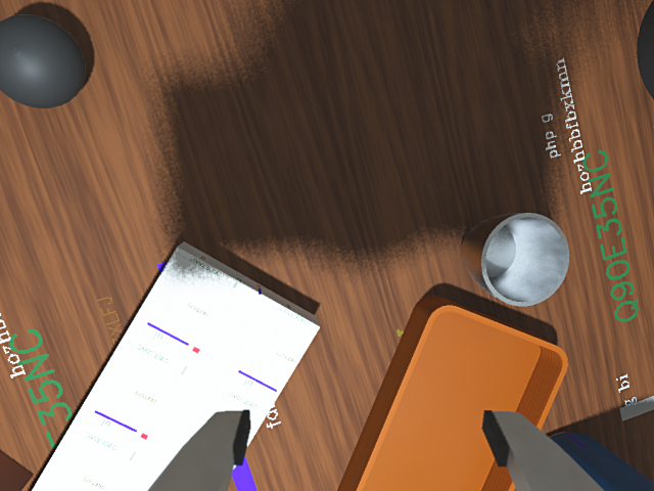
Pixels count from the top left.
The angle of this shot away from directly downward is 11°.
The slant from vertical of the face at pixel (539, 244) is 10°.
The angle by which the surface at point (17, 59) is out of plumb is 81°.
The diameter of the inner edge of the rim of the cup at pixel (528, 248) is 46 mm.
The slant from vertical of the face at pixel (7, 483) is 0°.
